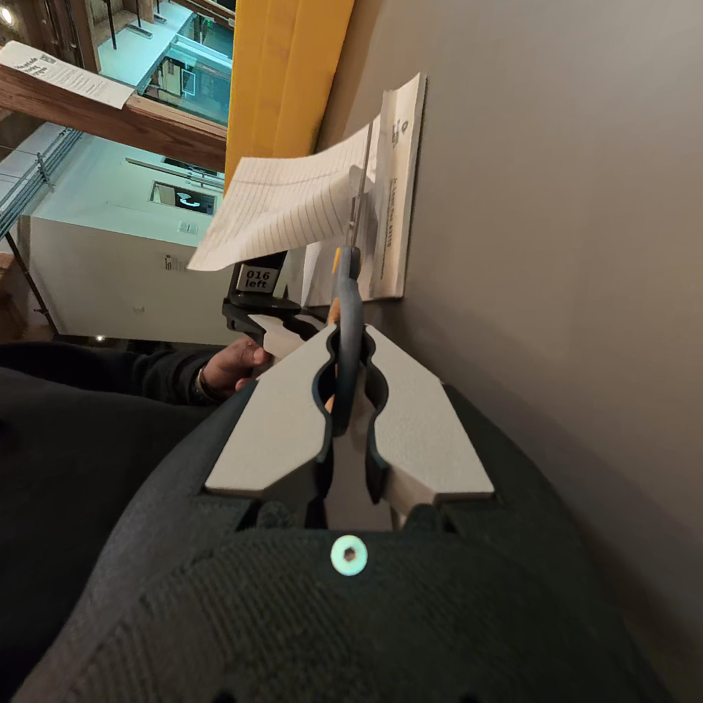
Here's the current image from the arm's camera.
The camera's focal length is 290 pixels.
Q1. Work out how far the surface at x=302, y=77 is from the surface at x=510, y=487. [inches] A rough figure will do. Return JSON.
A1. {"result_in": 16}

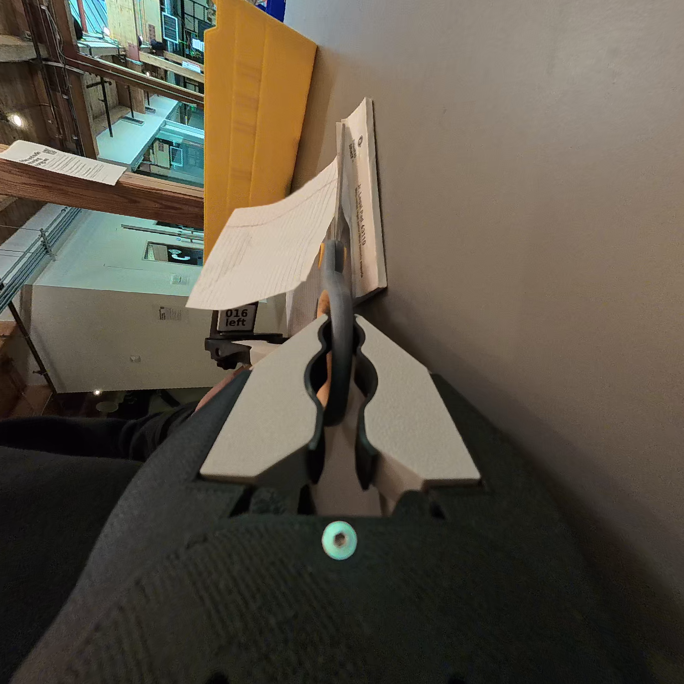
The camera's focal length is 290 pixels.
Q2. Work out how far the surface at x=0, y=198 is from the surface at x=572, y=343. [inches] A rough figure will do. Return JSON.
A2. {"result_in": 204}

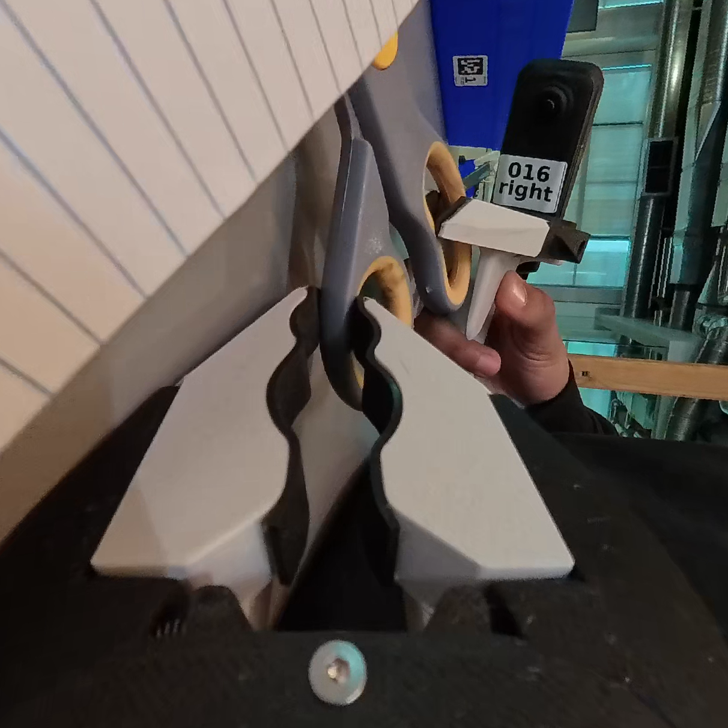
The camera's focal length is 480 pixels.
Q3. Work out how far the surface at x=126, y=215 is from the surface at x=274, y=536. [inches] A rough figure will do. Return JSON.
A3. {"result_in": 2}

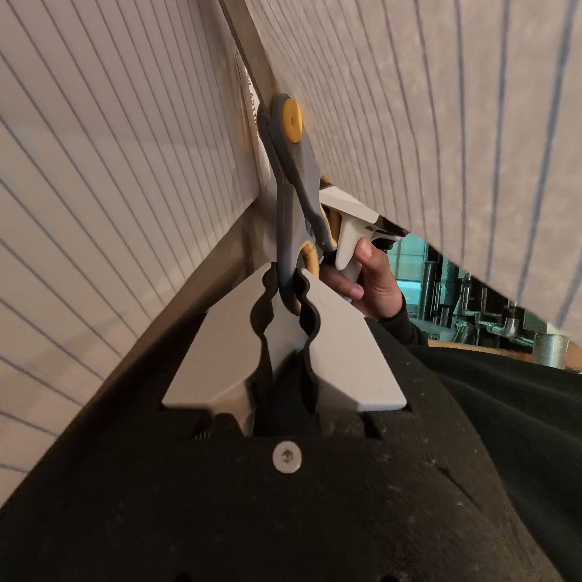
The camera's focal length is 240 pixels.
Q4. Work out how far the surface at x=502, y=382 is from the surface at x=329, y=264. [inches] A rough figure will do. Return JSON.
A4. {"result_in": 7}

